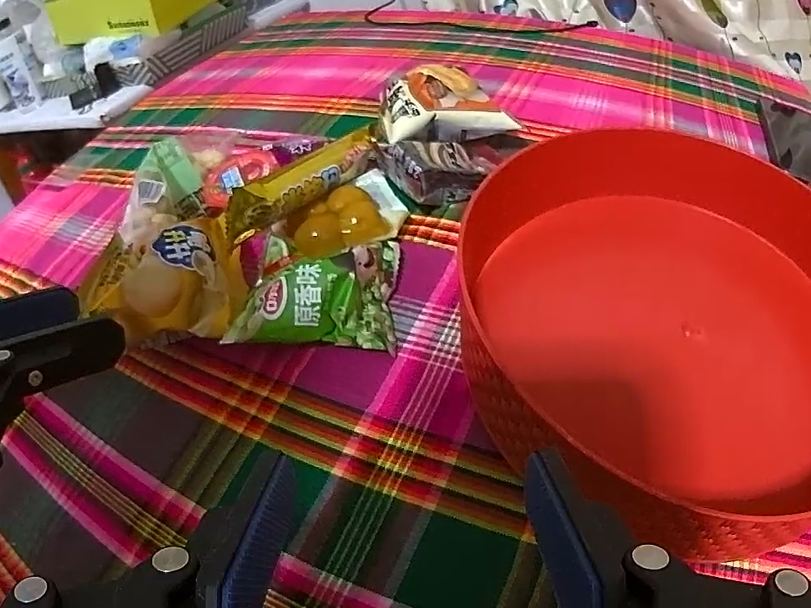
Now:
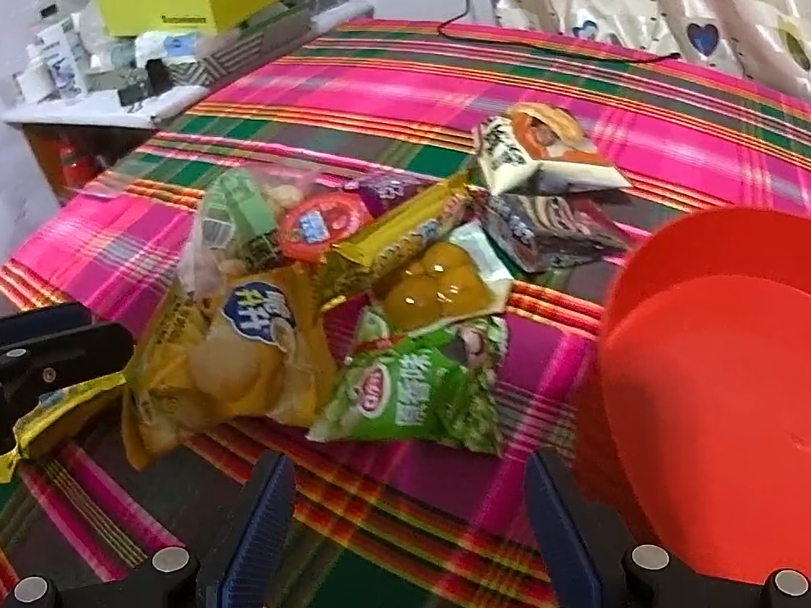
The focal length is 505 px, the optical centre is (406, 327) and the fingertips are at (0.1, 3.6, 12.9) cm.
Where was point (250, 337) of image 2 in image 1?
[173, 265]
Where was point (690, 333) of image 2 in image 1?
[574, 244]
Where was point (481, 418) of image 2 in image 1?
[372, 320]
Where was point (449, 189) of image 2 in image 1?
[352, 142]
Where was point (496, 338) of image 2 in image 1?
[390, 257]
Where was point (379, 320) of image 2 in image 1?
[280, 242]
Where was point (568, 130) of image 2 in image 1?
[460, 84]
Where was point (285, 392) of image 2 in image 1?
[204, 310]
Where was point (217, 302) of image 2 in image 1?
[149, 243]
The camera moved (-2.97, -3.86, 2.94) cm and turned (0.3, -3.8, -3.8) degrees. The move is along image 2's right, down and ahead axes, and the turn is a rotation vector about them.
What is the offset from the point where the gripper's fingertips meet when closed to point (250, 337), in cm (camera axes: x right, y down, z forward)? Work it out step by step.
Same point in image 1: (173, 265)
Lens distortion: too large to triangulate
Depth ≈ 19.4 cm
Right of the camera ≈ -6.2 cm
Down from the camera ≈ 0.4 cm
Offset = (right, down, depth) - fingertips = (-6.2, 0.4, 19.4) - (0.1, 3.6, 12.9) = (-6.3, -3.2, 6.5) cm
Between the fingers? no
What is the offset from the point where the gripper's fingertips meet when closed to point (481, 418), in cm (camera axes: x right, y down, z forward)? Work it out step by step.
Same point in image 1: (372, 320)
Lens distortion: small
Without the rotation = (372, 320) rotated by (-0.3, 3.8, 3.8) degrees = (406, 322)
Disparity in y = 322 - 418 = -96 px
Pixels from centre = 322 - 327 = -5 px
Depth = (focal length · move down - pixels from centre · move ahead) / disparity = (505 · (-3.86) - (-5) · 2.94) / (-96) = (-1949.3 - (-14.7)) / (-96) = -1934.6 / (-96) = 20.2 cm
Right of the camera = (x - centre x) · depth / focal length = (481 - 406) · 20.2 / 505 = 3.0 cm
Down from the camera = (y - centre y) · depth / focal length = (418 - 327) · 20.2 / 505 = 3.6 cm
Offset = (right, down, depth) - fingertips = (3.0, 3.6, 20.2) - (0.1, 3.6, 12.9) = (2.9, 0.0, 7.3) cm
Between the fingers? no
